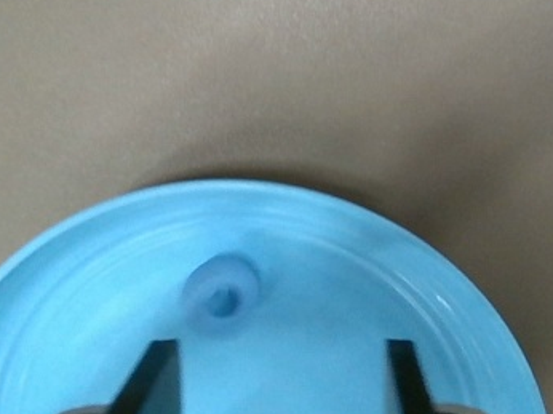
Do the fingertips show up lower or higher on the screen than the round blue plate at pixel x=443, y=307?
The fingertips are lower in the image.
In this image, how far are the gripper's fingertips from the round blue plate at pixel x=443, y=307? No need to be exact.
Around 6 cm to the round blue plate at pixel x=443, y=307.
